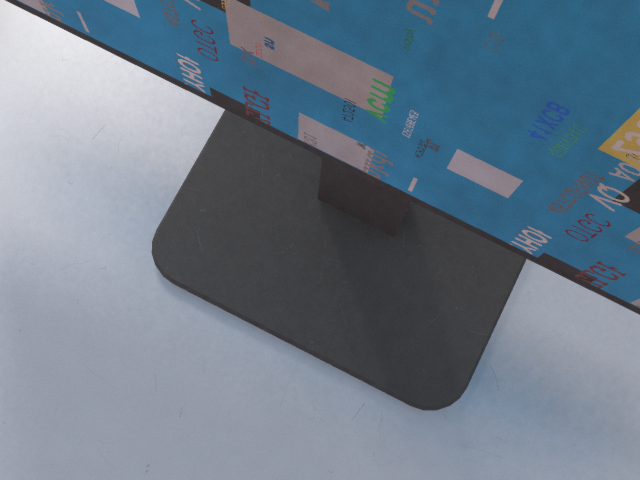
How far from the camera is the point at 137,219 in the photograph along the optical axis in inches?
22.96

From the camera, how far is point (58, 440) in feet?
1.804

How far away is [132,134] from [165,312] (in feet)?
0.400

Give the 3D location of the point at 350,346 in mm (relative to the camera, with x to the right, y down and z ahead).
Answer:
(19, 66, 559)

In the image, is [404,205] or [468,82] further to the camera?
[404,205]

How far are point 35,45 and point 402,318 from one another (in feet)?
1.010

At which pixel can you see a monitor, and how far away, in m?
(412, 123), 0.368 m

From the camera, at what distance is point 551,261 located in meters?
0.441

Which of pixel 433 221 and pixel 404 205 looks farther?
pixel 433 221

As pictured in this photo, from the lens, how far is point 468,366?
55.9 centimetres

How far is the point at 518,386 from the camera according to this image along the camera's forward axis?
1.860ft

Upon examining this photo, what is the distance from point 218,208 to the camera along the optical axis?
1.891 ft

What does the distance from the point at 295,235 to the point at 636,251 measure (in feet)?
0.808

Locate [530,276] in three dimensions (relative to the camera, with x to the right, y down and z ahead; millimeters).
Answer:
(137, 24, 583)

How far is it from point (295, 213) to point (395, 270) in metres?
0.074

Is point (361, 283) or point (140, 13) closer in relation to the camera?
point (140, 13)

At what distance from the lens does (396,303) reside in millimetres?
566

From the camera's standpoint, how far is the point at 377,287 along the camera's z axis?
1.864 feet
